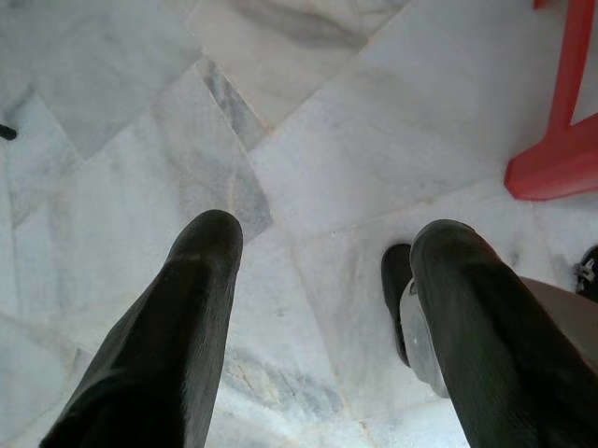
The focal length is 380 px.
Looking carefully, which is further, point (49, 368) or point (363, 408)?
point (49, 368)

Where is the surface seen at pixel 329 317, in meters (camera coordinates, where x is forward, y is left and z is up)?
(0.634, -0.046, -0.158)

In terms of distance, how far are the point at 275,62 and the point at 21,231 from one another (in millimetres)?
612

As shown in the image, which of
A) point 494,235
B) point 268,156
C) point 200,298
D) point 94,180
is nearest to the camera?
point 200,298

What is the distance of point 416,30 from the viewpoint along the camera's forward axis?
0.61 metres

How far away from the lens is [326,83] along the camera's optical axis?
63.9 centimetres

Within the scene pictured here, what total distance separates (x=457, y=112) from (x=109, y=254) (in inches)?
26.34

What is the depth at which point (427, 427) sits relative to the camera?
0.61 m

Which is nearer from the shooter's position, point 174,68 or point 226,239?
point 226,239

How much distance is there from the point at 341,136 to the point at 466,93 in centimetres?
20.7

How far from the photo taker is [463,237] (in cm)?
8.7

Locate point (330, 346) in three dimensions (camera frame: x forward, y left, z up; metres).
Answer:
(0.634, -0.047, -0.207)

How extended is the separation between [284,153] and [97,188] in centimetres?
37.5

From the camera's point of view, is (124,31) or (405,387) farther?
(124,31)

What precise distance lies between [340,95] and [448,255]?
0.59 m

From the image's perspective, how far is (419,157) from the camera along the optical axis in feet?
2.00

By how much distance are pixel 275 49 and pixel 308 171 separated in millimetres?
221

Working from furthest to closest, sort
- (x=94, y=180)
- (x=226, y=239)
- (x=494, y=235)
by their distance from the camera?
(x=94, y=180) → (x=494, y=235) → (x=226, y=239)

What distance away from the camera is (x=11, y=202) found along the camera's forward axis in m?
0.77

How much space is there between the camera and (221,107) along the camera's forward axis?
67.3cm

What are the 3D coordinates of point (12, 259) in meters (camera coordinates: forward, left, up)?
(0.772, 0.593, -0.075)

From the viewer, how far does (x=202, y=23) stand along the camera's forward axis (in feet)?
2.24

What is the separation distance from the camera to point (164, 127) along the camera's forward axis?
2.287 feet
